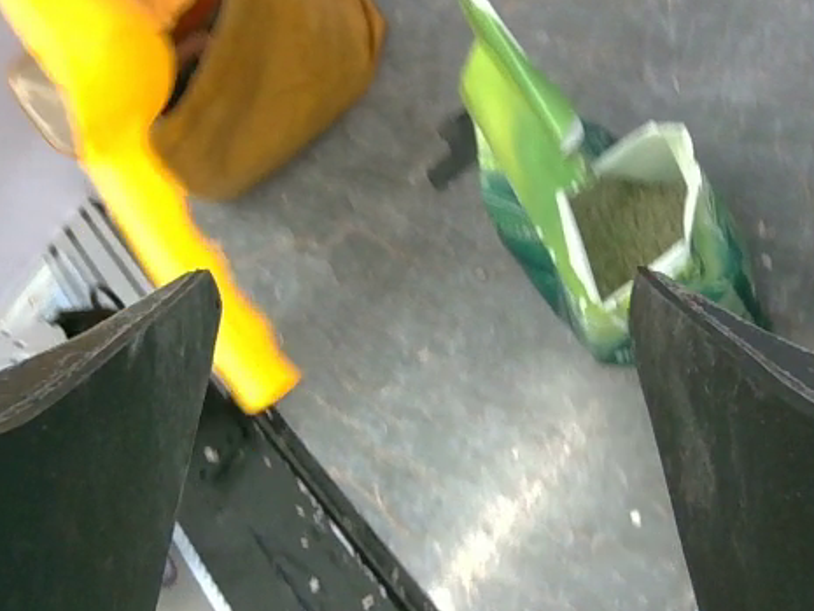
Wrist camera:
The left/right gap between the gripper fingers and the green pouch at (632, 230) measures 10.0 centimeters to the right.
In the gripper's forward direction, the gap from the tips to the orange scoop at (91, 37) measures 12.5 centimeters.
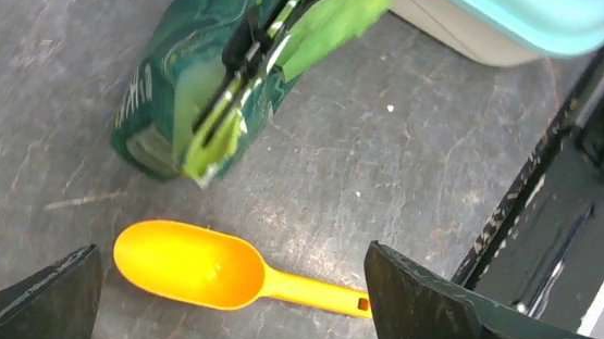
The left/right gap between the gripper fingers and the green pouch at (179, 76) measures 3.7 centimeters to the left.
In the gripper's forward direction, the gap from the tips to the orange scoop at (192, 264) measures 12.6 centimeters.
